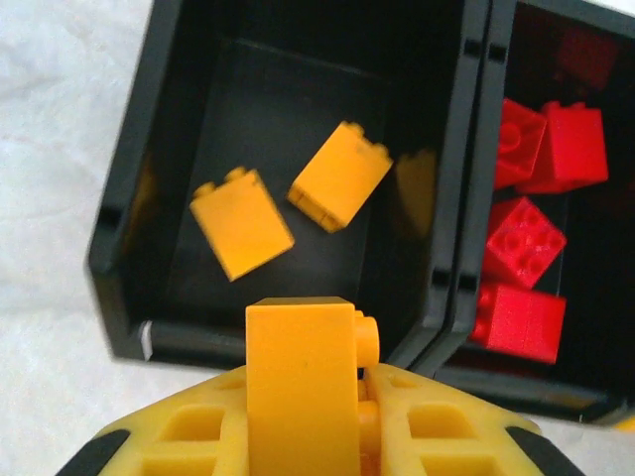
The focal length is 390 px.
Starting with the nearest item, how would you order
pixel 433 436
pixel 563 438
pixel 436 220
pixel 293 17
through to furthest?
pixel 433 436 → pixel 436 220 → pixel 293 17 → pixel 563 438

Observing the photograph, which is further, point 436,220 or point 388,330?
point 388,330

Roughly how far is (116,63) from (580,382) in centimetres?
29.4

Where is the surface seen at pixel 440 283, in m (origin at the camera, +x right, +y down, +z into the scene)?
(0.046, 0.016, 0.140)

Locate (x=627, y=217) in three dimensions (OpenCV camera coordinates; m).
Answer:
(0.160, -0.011, 0.195)

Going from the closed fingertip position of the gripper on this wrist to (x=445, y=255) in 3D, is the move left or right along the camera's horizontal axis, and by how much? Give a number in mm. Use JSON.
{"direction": "right", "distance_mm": 47}

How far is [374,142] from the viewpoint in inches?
8.59

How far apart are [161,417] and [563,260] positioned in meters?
0.24

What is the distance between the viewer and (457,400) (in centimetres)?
6.8

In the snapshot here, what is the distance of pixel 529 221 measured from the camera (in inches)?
7.33

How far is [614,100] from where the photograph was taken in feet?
0.66

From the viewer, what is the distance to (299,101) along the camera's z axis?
8.37 inches

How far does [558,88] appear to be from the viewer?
202mm

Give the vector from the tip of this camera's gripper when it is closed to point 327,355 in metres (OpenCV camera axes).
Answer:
(0.002, -0.017, -0.033)

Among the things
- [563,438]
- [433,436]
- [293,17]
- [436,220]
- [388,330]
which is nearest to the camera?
[433,436]

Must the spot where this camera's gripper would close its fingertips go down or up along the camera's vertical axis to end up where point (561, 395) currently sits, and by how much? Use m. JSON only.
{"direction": "down", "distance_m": 0.037}

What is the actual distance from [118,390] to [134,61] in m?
0.17

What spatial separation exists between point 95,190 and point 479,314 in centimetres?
20.3

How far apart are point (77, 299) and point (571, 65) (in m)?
0.27

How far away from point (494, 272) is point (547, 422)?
0.352 ft

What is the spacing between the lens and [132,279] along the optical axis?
0.14m

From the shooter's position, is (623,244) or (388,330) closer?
(388,330)

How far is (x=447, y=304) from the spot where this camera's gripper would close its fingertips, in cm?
6.7

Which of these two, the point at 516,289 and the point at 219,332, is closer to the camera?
the point at 219,332

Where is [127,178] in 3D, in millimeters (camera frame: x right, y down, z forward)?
(-59, -20, 123)

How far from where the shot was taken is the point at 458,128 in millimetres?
143

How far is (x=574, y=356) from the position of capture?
0.21 m
